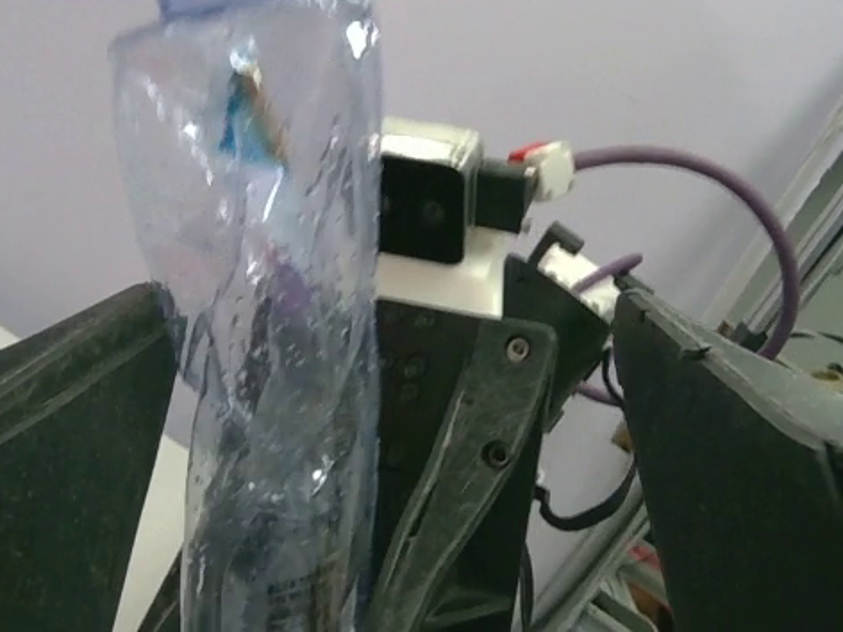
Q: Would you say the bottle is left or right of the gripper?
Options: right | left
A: left
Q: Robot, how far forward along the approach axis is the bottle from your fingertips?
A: 1.0cm.
